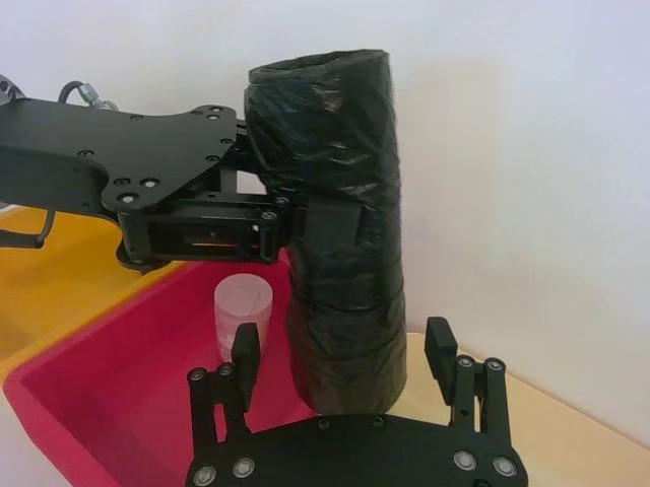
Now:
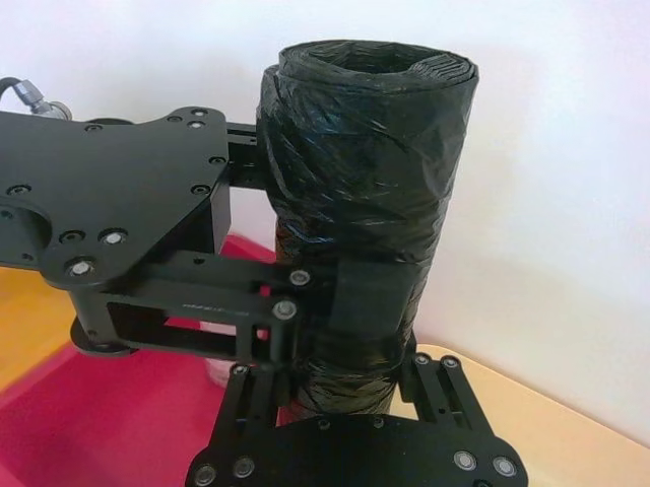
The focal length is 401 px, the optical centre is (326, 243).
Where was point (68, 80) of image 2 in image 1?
[109, 92]
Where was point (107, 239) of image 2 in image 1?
[145, 185]
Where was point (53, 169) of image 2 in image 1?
[108, 142]
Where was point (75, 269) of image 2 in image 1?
[124, 199]
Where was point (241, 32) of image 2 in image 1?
[259, 51]
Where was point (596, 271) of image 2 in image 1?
[567, 263]
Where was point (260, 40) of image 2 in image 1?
[275, 57]
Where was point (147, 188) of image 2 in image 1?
[174, 156]
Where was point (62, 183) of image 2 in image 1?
[114, 150]
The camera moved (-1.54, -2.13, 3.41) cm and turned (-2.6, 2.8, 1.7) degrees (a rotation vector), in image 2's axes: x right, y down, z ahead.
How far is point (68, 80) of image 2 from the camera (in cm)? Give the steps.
Same point in image 1: (109, 92)
Lens distortion: small
Corrected for the turn = (109, 92) rotated by (2.6, -2.8, -1.7) degrees = (74, 73)
Parallax in y = 73 − 80 = -7 px, too small to triangulate
Estimated depth ≈ 40.2 cm
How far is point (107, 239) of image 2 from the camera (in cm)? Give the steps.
Same point in image 1: (145, 185)
Lens distortion: small
Corrected for the turn = (145, 185) rotated by (2.6, -2.8, -1.7) degrees = (117, 171)
Parallax in y = 171 − 239 = -68 px
Pixels from centre = 171 − 243 = -72 px
Depth = (focal length × move down − pixels from centre × move ahead) ÷ parallax = (401 × (-2.13) − (-72) × 3.41) ÷ (-68) = (-854.13 − (-245.52)) ÷ (-68) = -608.61 ÷ (-68) = 9.0 cm
